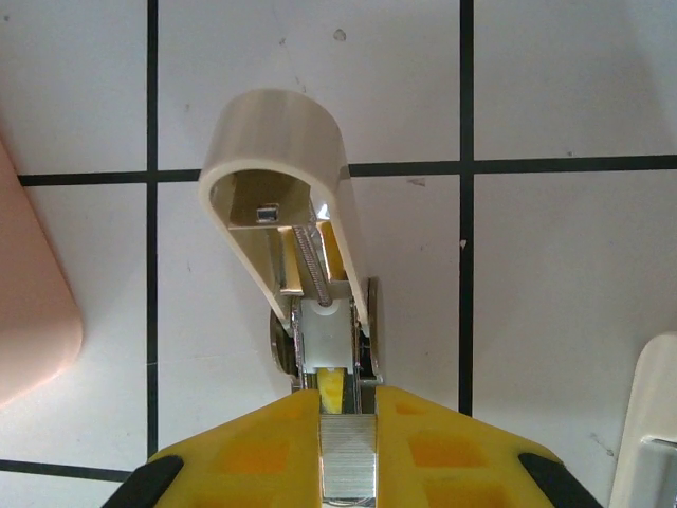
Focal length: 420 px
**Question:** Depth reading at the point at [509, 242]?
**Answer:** 0.119 meters

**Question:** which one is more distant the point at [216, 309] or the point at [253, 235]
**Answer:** the point at [216, 309]

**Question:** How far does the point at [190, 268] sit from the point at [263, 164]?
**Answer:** 0.088 meters

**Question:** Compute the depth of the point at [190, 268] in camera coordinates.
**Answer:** 0.135 meters

